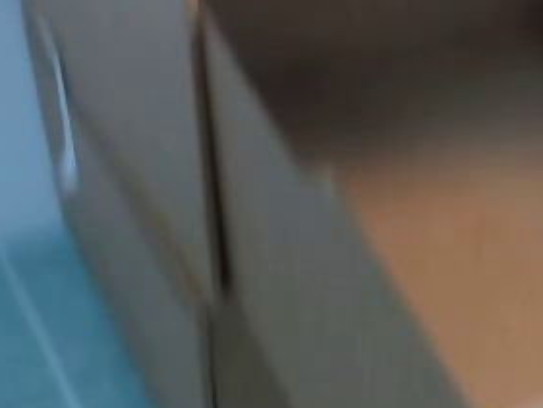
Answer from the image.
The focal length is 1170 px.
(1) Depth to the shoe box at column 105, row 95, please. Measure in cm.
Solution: 53.7 cm or so.
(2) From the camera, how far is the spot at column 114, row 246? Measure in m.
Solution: 0.619 m.
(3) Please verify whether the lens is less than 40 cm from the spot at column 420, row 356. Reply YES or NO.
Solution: YES.
